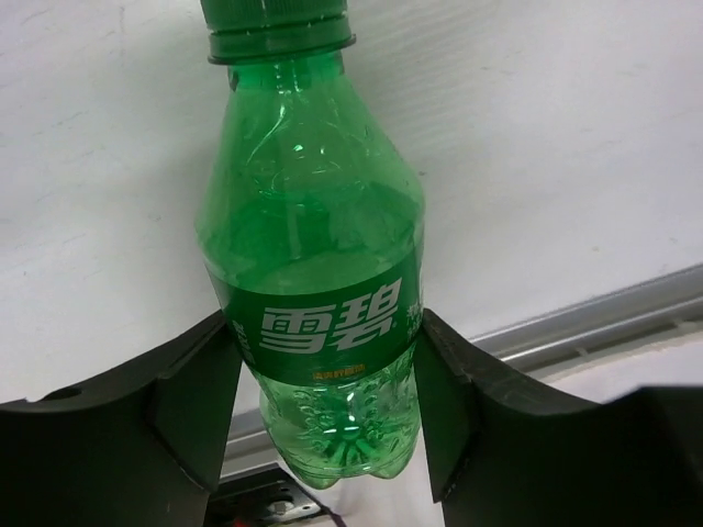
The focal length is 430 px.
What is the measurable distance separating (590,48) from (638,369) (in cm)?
21.6

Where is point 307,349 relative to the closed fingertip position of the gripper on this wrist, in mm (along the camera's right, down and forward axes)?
(-4, 4, -41)

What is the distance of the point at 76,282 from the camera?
17.9cm

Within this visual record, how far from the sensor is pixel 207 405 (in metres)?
0.08

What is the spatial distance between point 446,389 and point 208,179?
116 mm

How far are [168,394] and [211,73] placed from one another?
102 mm

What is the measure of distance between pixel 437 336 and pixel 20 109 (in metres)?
0.14

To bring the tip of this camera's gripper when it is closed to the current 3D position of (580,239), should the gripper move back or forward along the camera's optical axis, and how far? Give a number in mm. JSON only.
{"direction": "forward", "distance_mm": 49}

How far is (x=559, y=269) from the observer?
209 mm

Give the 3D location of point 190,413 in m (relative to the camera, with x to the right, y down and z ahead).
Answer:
(-0.027, 0.026, 0.076)

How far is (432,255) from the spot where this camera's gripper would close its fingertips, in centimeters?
6.7

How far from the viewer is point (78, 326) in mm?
195

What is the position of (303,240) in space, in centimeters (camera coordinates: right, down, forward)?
(-0.9, -0.6, 10.0)

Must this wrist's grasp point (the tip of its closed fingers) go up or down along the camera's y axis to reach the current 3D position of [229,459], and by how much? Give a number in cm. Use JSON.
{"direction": "down", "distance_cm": 2.8}

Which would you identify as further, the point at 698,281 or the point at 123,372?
the point at 698,281

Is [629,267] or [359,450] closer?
[359,450]

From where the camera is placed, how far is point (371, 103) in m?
0.15

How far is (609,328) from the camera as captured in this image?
0.811 ft

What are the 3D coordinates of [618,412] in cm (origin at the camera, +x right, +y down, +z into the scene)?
(2.1, 1.1, 3.2)

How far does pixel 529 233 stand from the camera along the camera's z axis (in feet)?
0.63

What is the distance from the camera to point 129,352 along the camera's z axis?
0.690 ft

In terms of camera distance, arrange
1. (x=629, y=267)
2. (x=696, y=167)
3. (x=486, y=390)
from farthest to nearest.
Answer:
(x=629, y=267) > (x=696, y=167) > (x=486, y=390)

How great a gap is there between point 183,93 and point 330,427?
0.378 feet

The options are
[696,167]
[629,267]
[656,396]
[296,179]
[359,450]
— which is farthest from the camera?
[629,267]

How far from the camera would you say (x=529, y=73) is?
0.14 m

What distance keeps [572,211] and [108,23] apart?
0.18 m

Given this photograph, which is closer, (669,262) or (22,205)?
(22,205)
